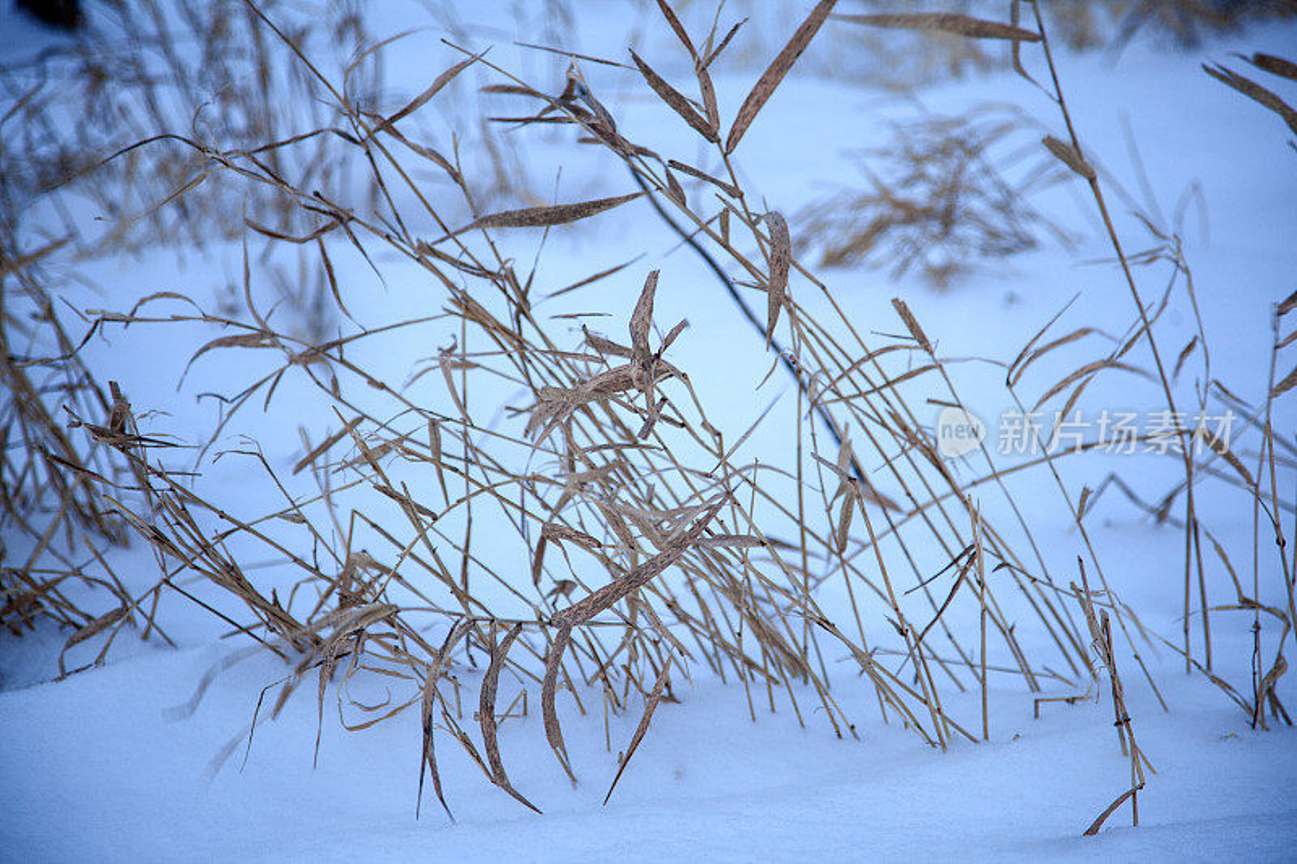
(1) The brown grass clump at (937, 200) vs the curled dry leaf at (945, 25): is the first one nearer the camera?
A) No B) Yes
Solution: A
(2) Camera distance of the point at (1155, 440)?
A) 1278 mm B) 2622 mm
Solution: A
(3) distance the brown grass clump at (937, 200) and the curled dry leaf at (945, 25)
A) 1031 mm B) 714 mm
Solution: A
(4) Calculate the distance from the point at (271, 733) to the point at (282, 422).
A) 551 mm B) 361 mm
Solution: A
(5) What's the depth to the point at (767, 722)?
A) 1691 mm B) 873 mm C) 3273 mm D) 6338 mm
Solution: B
